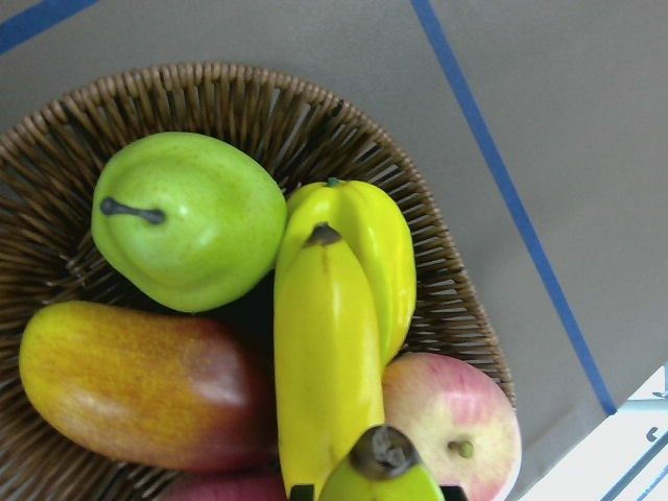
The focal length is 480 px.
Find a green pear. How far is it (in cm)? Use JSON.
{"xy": [189, 218], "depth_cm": 15.4}
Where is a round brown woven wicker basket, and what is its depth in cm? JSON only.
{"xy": [305, 133], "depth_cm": 22.4}
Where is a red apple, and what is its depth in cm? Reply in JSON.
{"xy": [444, 402], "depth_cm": 21.8}
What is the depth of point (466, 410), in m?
0.220
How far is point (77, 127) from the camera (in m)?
0.185
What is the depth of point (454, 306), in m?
0.255
